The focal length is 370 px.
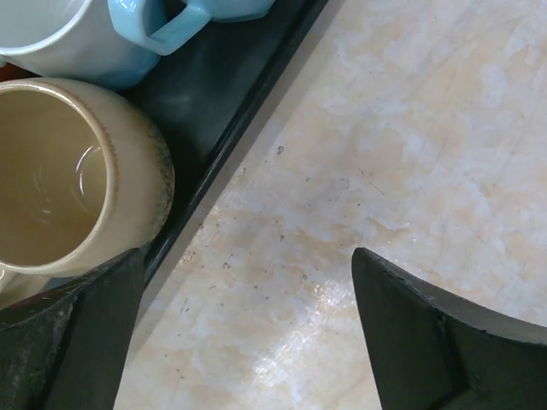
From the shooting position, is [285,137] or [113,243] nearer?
[113,243]

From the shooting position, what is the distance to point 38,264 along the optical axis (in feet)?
0.531

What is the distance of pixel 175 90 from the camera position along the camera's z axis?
241 millimetres

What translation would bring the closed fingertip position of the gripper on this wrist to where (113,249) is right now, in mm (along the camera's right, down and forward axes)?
(-64, -1, 20)

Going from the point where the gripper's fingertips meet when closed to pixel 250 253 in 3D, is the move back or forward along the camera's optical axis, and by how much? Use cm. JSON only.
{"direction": "forward", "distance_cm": 9.4}

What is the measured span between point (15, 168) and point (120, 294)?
0.119 metres

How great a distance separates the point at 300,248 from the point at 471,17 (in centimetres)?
17.6

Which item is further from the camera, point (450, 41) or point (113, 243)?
point (450, 41)

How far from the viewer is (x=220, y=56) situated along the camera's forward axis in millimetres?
238

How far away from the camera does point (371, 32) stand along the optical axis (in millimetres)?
232

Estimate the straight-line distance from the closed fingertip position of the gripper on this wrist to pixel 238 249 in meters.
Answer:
0.095

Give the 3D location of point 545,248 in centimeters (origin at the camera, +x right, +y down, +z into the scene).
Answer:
(16.6, 2.7, 23.1)

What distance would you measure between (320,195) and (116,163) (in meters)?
0.127

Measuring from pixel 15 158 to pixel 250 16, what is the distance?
6.08 inches

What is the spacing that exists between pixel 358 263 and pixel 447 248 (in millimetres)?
119

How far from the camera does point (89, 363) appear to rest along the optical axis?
0.097 m

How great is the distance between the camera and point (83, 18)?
15.3cm

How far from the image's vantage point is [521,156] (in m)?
0.229

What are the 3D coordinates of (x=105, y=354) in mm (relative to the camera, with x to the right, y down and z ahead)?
(-50, 45, 107)

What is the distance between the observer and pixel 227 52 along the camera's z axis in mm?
237

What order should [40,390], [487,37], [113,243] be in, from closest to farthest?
[40,390]
[113,243]
[487,37]

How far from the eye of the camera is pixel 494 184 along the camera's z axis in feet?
0.758

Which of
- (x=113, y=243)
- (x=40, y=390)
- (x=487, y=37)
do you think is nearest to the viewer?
(x=40, y=390)

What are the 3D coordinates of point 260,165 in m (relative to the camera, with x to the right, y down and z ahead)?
(-0.009, -0.026, 0.240)

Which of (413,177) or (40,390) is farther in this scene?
(413,177)

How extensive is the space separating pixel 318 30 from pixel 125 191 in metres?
0.158

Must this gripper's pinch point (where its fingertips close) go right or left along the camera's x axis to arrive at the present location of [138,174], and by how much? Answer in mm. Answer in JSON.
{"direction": "left", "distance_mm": 53}
